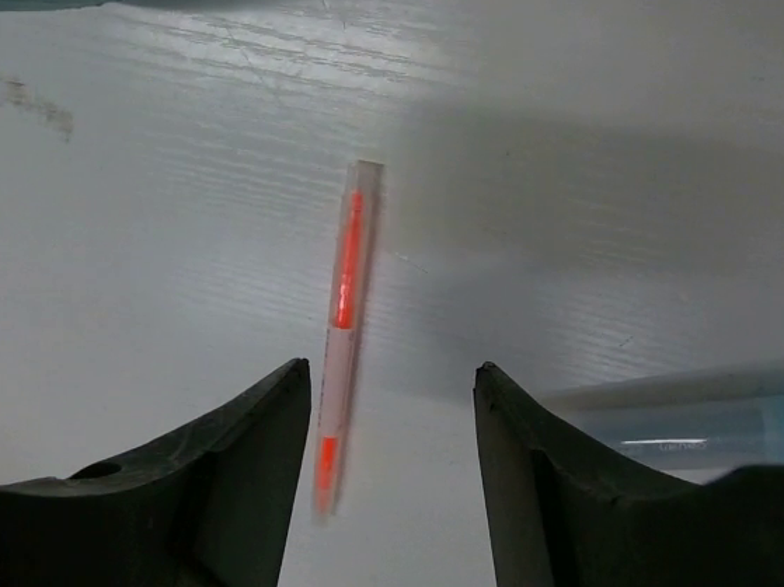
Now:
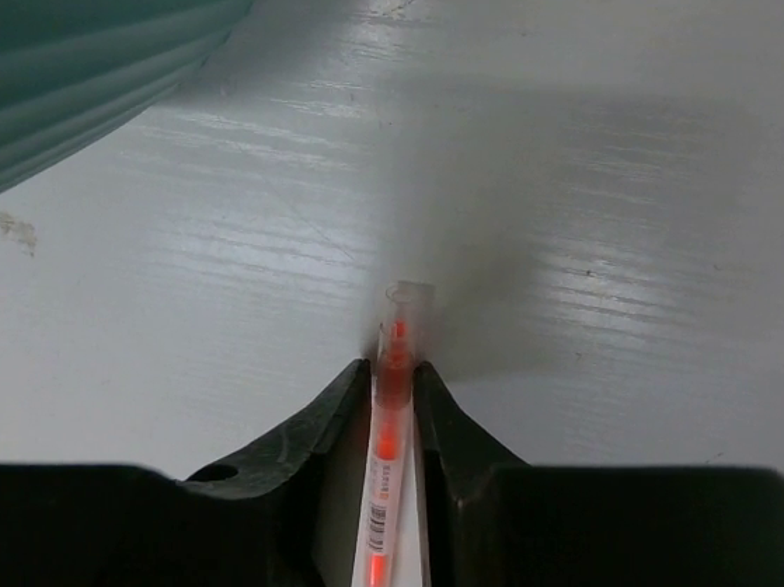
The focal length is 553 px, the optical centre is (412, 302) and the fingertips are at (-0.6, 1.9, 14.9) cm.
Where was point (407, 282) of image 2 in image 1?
[365, 161]
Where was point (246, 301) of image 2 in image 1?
[245, 185]
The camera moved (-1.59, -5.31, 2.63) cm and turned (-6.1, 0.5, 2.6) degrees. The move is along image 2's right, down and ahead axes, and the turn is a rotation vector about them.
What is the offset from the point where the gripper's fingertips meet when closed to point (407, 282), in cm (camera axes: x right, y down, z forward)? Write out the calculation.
Same point in image 1: (365, 161)
Lens distortion: small
With the camera's turn undone = (365, 161) rotated by (6.1, -0.5, -2.6) degrees = (351, 99)
Parallax in y = 99 - 282 = -183 px
Pixels from centre = 99 - 302 = -203 px
Depth = (focal length * move down - pixels from centre * move ahead) / parallax = (553 * (-5.31) - (-203) * 2.63) / (-183) = (-2936.43 - (-533.89)) / (-183) = -2402.54 / (-183) = 13.1 cm
Right of the camera = (x - centre x) * depth / focal length = (407 - 412) * 13.1 / 553 = -0.1 cm
Down from the camera = (y - centre y) * depth / focal length = (282 - 302) * 13.1 / 553 = -0.5 cm
Offset = (right, down, depth) - fingertips = (-0.1, -0.5, 13.1) - (-0.6, 1.9, 14.9) = (0.5, -2.4, -1.8) cm
If I closed now, would that point be between the fingertips? no
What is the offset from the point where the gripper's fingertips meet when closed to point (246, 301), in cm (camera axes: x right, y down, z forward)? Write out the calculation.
Same point in image 1: (245, 185)
Lens distortion: small
With the camera's turn undone = (245, 185) rotated by (6.1, -0.5, -2.6) degrees = (228, 130)
Parallax in y = 130 - 301 = -171 px
Pixels from centre = 130 - 302 = -172 px
Depth = (focal length * move down - pixels from centre * move ahead) / parallax = (553 * (-5.31) - (-172) * 2.63) / (-171) = (-2936.43 - (-452.36)) / (-171) = -2484.07 / (-171) = 14.5 cm
Right of the camera = (x - centre x) * depth / focal length = (246 - 412) * 14.5 / 553 = -4.4 cm
Down from the camera = (y - centre y) * depth / focal length = (301 - 302) * 14.5 / 553 = 0.0 cm
Offset = (right, down, depth) - fingertips = (-4.4, 0.0, 14.5) - (-0.6, 1.9, 14.9) = (-3.8, -1.9, -0.4) cm
If I closed now, would that point be between the fingertips? maybe
